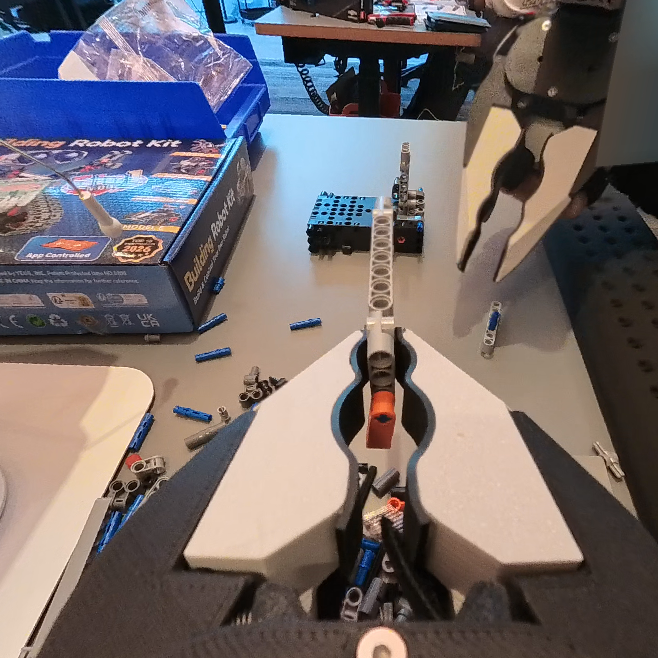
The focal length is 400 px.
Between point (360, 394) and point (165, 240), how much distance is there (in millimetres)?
241

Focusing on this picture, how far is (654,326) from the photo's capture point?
10.26 inches

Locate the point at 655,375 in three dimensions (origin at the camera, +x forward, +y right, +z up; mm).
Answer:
(225, 206, -29)

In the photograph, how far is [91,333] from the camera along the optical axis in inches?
12.89

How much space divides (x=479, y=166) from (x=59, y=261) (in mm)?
275

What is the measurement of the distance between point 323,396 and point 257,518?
0.036 metres

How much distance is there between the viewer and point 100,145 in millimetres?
437

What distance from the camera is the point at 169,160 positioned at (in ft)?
1.318

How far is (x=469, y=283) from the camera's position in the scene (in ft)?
1.115

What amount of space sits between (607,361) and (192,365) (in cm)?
28.3

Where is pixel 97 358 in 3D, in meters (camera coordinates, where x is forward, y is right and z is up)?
(0.308, -0.158, -0.024)

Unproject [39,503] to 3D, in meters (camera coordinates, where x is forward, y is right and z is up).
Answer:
(0.224, -0.148, -0.093)

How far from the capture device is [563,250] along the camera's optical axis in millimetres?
340

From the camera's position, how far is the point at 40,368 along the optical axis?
299 mm

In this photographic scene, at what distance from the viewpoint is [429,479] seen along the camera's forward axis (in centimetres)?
7.2

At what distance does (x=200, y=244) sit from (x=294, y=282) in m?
0.076

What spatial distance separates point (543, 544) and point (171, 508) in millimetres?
65

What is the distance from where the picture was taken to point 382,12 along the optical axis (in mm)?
1554
